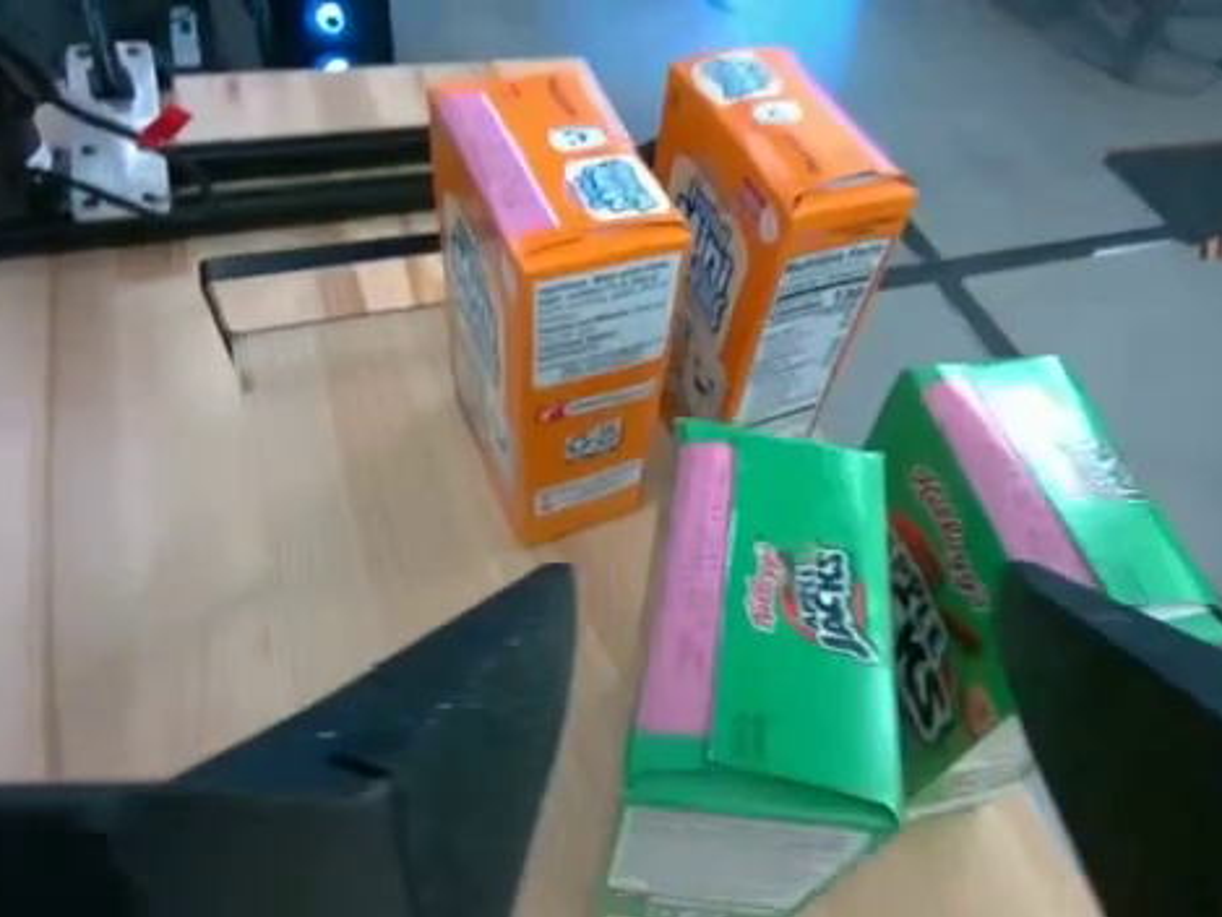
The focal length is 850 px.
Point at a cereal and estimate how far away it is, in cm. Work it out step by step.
Position in the image: (772, 663)
Endpoints: (644, 673), (899, 711)
Size in pixels = √((899 − 644)² + (711 − 673)²) = 258 px
Physical size ≈ 4.0 cm
Distance = focal length × physical size ÷ size in pixels = 850 × 4.0 ÷ 258 = 13.2 cm
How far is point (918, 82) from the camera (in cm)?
256.8
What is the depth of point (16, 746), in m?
0.344
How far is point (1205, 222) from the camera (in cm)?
229.7
